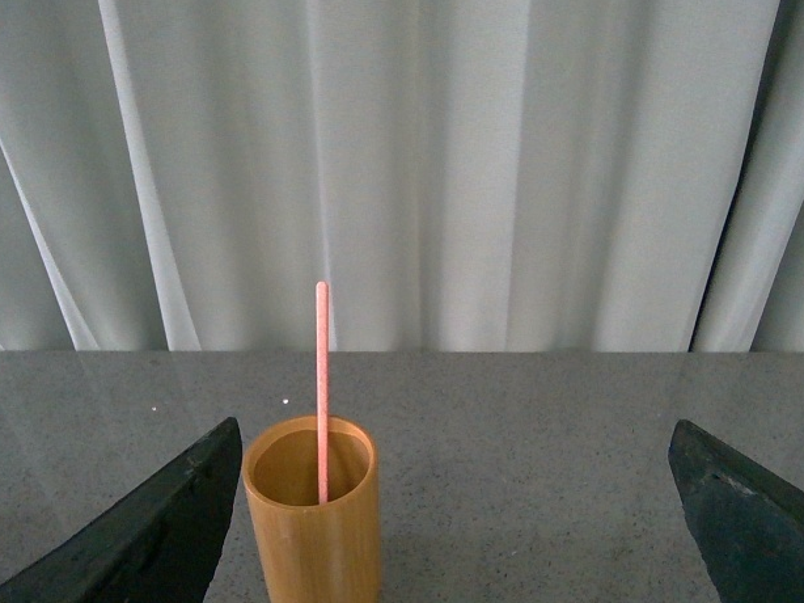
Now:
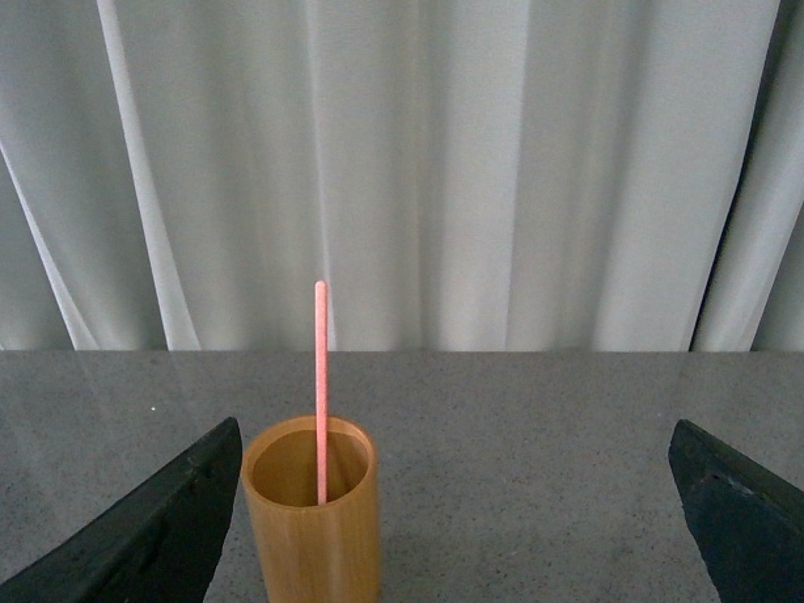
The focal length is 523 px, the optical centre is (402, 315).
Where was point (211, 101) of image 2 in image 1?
[212, 102]
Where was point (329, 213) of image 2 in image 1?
[329, 213]
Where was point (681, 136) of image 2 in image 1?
[680, 138]
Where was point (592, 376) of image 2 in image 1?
[592, 377]
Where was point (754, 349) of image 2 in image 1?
[754, 349]
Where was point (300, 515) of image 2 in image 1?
[301, 515]
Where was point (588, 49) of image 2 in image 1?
[588, 50]
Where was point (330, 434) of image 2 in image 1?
[331, 434]
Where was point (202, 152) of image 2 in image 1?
[203, 153]
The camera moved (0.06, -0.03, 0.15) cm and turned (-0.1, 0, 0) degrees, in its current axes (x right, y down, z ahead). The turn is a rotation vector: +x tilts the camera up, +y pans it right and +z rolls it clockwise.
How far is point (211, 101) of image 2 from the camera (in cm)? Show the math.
Same point in image 1: (212, 102)
Lens distortion: small
Corrected for the turn = (212, 102) rotated by (0.1, 0, 0) degrees = (212, 101)
Shift in x = 212 - 211 = 1 px, too small to triangulate
Estimated depth: about 51.4 cm
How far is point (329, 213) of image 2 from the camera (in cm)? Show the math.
Same point in image 1: (329, 213)
Lens distortion: small
Corrected for the turn = (329, 213) rotated by (0.1, 0, 0) degrees = (329, 212)
Shift in y = 212 - 213 = -1 px, too small to triangulate
Estimated depth: about 54.8 cm
